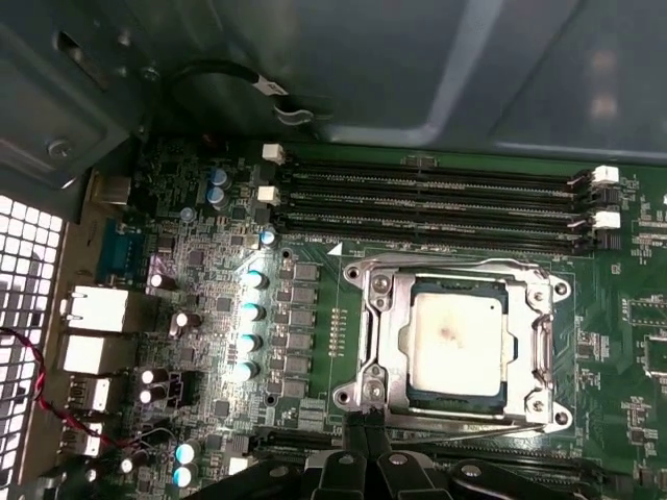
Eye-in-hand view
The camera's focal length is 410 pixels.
Tell me how far it is between the dull silver-grey square cpu near (x=458, y=338) and the green circuit board near (x=624, y=303). (Unit: centimeters)
7.9 cm
I want to know how far the dull silver-grey square cpu near (x=458, y=338) is from the camera. (Unit: centimeters)
17.7 cm
Let me know the depth of the thin shiny steel cpu cover near (x=390, y=314). (Unit: centimeters)
18.1 cm
In this photo, does the green circuit board near (x=624, y=303) lie less than 40 cm from the point the shot was taken from?
yes
